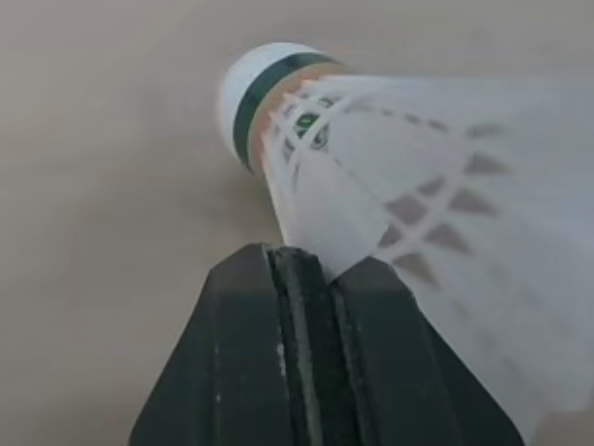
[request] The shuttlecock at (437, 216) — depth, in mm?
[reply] The shuttlecock at (437, 216) sits about 130 mm away.
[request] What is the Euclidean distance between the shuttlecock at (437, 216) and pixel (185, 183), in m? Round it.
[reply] About 0.04 m apart.
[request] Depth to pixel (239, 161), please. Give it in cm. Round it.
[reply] The camera is 13 cm from pixel (239, 161).
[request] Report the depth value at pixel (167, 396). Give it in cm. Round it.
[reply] Roughly 7 cm.
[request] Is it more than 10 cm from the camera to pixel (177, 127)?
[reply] Yes
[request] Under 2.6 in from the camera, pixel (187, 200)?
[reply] No
